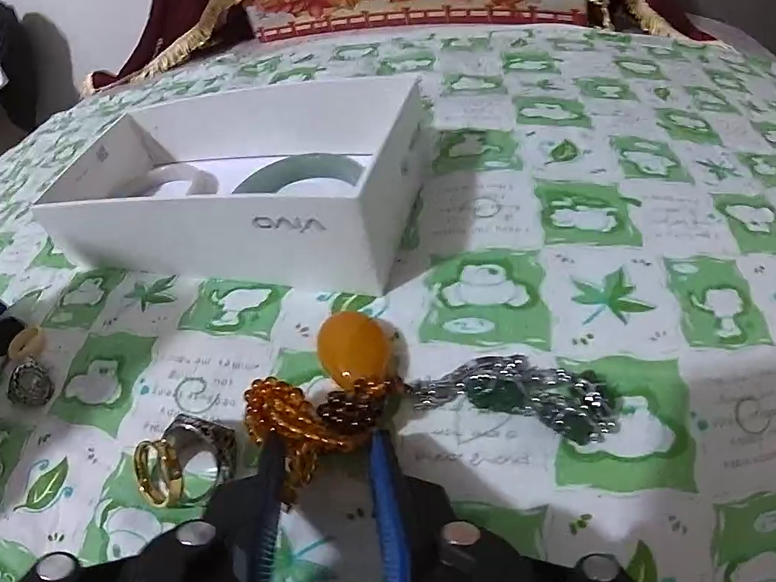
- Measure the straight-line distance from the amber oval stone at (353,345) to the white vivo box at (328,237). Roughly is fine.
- 4 cm
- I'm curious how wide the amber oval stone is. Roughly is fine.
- 2 cm
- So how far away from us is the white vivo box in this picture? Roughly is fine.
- 15 cm
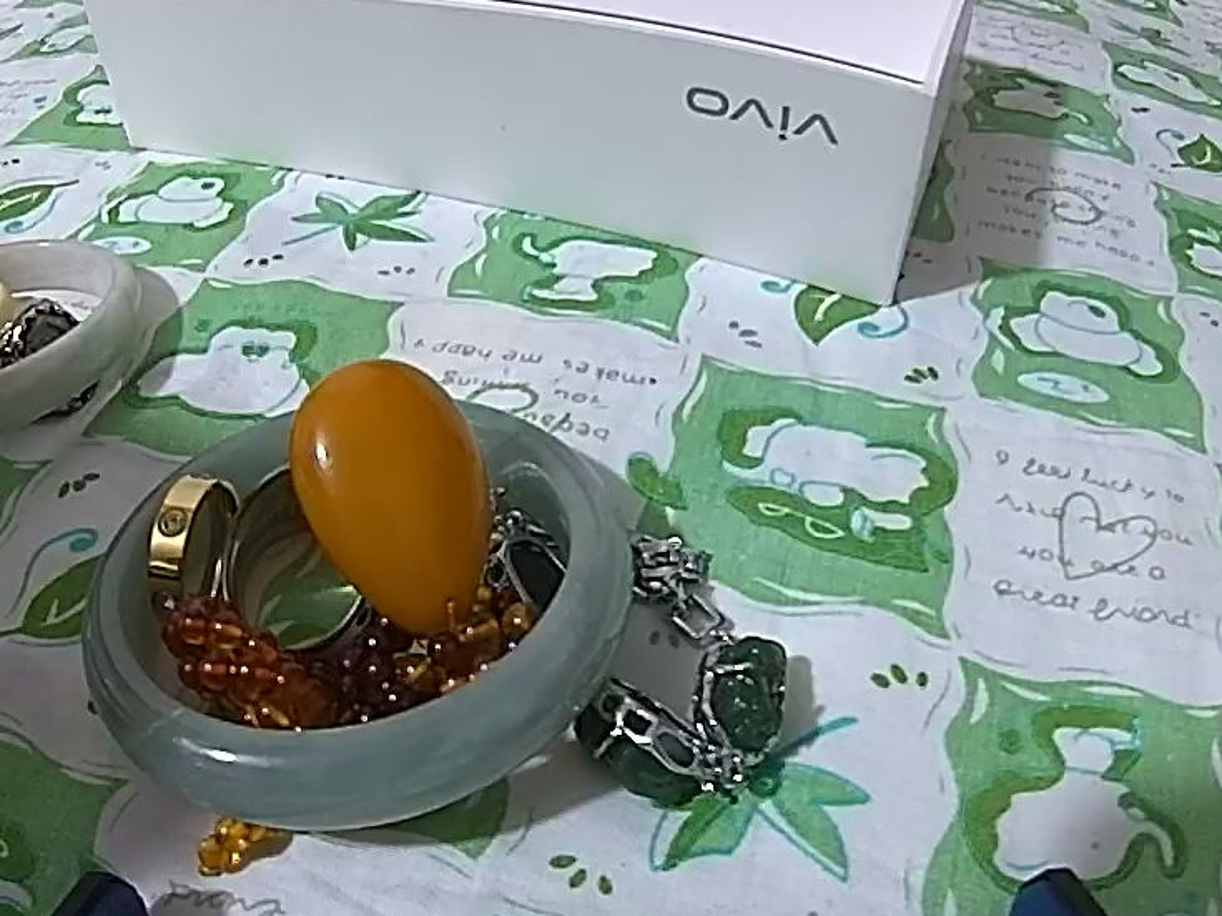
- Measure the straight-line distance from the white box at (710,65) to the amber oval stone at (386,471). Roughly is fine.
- 9 cm
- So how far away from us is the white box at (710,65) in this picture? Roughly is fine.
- 15 cm
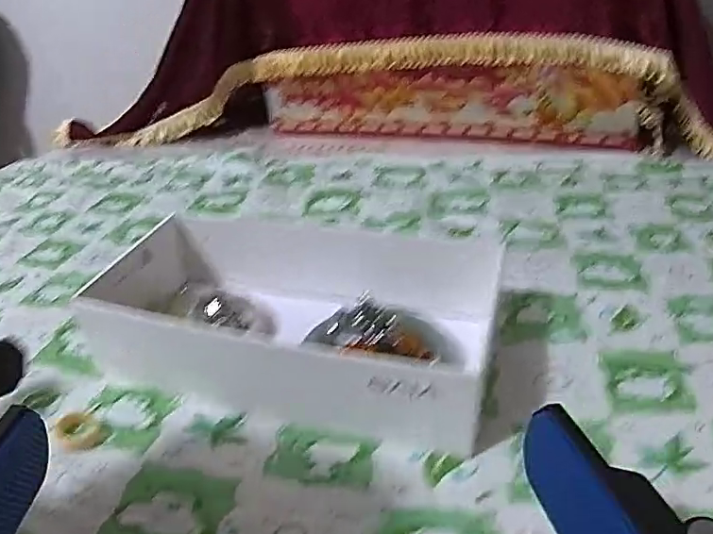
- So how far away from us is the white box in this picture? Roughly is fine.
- 31 cm
